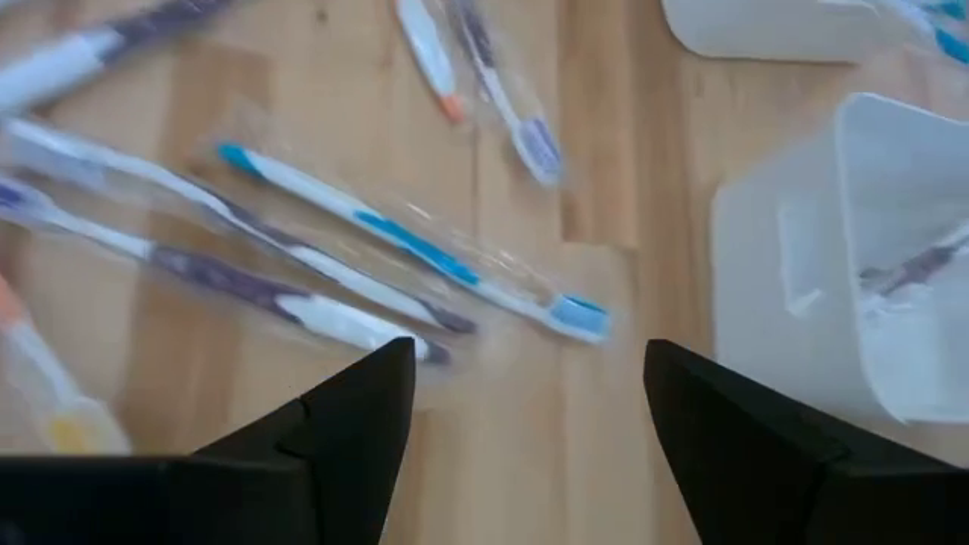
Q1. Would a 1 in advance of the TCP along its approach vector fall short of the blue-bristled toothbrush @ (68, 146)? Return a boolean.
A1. true

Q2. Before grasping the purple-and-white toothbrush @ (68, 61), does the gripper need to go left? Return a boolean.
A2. true

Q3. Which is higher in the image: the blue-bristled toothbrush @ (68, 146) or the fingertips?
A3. the blue-bristled toothbrush @ (68, 146)

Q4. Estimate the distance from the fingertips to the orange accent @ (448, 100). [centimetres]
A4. around 16.5 cm

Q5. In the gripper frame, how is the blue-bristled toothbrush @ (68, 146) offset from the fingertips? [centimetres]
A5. 16.3 cm left, 3.7 cm up and 8.8 cm forward

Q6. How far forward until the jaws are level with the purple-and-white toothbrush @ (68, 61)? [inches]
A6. around 4.0 in

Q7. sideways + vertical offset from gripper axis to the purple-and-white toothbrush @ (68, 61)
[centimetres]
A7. 16.6 cm left and 6.6 cm up

